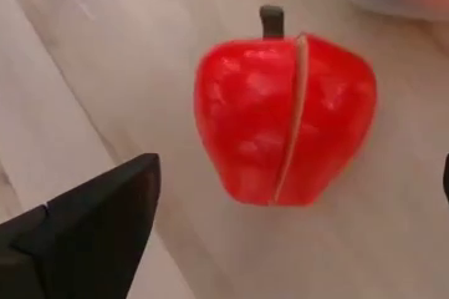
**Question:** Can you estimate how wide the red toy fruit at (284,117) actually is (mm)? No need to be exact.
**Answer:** 55 millimeters.

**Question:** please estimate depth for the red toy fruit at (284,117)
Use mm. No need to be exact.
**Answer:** 112 millimeters.

